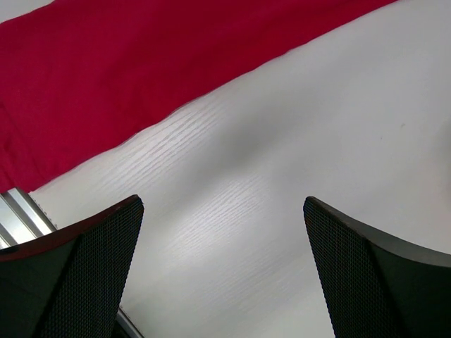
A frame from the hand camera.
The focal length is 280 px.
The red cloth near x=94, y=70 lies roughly 8.8 inches from the fingertips.
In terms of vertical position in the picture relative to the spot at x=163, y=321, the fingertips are further up.
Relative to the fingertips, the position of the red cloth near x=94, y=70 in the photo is higher.
